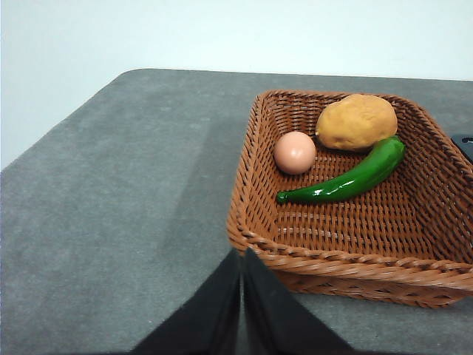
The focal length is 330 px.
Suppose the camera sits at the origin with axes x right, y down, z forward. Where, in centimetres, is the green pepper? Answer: [9.9, 0.1, 31.2]
